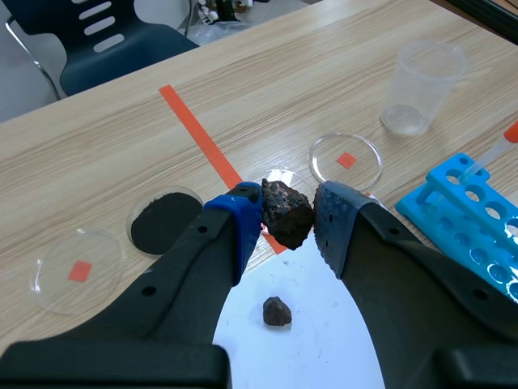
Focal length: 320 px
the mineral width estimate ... 0.9 in
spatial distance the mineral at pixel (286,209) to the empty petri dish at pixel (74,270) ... 11.6 in
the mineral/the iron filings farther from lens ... the iron filings
